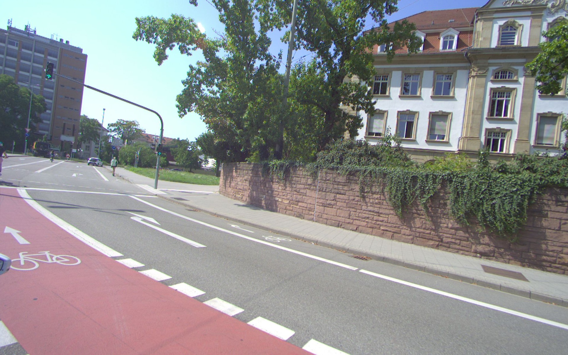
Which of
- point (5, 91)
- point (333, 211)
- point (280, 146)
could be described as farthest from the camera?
point (5, 91)

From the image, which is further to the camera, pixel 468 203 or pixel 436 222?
pixel 436 222

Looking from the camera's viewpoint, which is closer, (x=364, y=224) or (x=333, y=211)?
(x=364, y=224)

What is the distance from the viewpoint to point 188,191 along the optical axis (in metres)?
21.5

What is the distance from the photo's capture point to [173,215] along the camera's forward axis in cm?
1040

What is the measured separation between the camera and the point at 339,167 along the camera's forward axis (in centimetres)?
1199

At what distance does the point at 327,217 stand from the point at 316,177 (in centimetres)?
180

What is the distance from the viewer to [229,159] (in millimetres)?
20924

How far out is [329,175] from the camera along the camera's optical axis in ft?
40.3

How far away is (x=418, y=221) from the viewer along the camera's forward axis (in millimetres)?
9943

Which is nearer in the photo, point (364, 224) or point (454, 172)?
point (454, 172)

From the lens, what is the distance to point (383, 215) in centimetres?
1067

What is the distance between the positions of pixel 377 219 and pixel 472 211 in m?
3.02

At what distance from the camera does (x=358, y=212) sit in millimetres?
11318

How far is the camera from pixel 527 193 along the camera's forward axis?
27.0ft

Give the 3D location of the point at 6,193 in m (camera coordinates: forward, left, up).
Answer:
(9.68, 9.26, -0.25)

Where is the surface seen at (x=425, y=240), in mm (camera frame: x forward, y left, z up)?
(9792, -4693, -1781)

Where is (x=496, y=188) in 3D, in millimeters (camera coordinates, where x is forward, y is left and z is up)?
(8643, -6248, -91)

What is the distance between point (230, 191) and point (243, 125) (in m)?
4.49

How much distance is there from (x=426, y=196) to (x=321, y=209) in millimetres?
4274

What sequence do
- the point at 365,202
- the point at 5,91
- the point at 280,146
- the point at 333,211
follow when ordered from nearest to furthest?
the point at 365,202 → the point at 333,211 → the point at 280,146 → the point at 5,91

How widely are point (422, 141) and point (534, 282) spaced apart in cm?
2472

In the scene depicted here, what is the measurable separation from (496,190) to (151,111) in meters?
19.9
